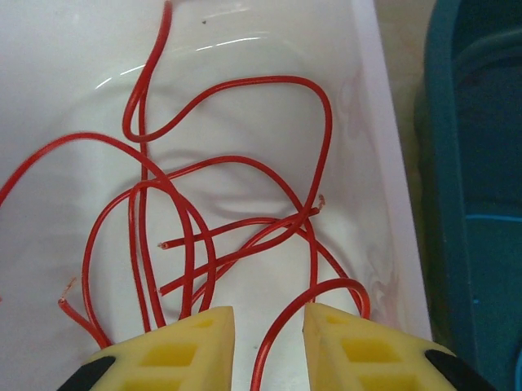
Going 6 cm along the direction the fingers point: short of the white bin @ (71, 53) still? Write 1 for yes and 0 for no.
1
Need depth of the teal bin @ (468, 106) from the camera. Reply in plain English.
It's 13.3 cm away.
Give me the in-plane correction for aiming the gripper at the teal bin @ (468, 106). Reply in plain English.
Slide 8.5 cm right and 5.1 cm up.
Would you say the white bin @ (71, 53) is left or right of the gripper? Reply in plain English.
It's left for the white bin @ (71, 53).
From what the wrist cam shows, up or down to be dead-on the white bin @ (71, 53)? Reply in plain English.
It's up.
